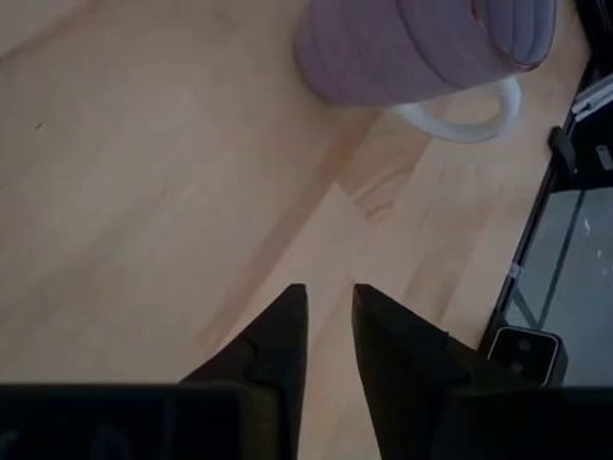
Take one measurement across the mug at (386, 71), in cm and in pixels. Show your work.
Actual span ~ 11.1 cm
Opposite edges: (302, 71), (520, 71)
Span in the image = 520 - 302 = 218 px
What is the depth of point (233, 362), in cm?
6.5
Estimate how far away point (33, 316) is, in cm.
15.5
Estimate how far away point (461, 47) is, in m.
0.172
